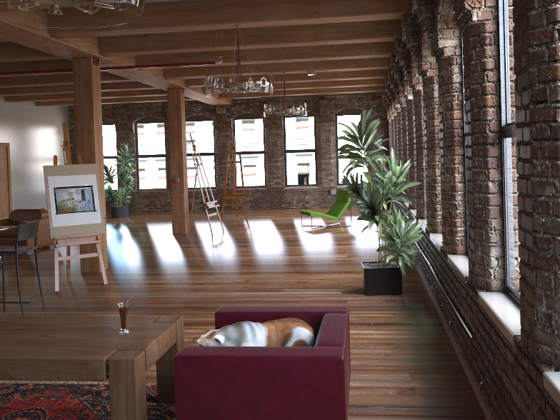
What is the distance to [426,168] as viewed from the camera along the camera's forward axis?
23.3 ft

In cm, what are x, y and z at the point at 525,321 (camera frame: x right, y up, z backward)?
(110, -50, -287)

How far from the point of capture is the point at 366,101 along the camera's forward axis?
1747cm

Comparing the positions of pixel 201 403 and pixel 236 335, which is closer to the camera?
pixel 201 403

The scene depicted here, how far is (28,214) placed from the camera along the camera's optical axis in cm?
1203

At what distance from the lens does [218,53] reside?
33.2ft

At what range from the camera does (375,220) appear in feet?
23.1

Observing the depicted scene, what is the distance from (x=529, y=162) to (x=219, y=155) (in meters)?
15.8

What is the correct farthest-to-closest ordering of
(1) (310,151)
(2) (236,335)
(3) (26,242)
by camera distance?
(1) (310,151)
(3) (26,242)
(2) (236,335)

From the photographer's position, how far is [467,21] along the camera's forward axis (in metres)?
4.10

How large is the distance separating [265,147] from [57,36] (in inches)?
425

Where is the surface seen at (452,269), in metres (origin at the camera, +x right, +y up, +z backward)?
(1.42, -0.49, -5.24)

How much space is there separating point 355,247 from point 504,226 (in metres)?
6.81

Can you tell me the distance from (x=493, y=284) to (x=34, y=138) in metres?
15.1

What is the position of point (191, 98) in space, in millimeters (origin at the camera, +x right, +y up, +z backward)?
(-2277, 2868, -16200)

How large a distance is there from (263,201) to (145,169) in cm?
368

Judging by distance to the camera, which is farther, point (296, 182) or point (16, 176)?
point (296, 182)

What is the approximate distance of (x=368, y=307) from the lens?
6589 millimetres

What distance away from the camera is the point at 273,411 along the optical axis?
322 centimetres

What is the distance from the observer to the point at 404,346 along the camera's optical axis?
524 centimetres

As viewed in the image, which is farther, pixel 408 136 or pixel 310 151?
pixel 310 151

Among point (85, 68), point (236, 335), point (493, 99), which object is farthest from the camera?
point (85, 68)

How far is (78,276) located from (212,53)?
405cm
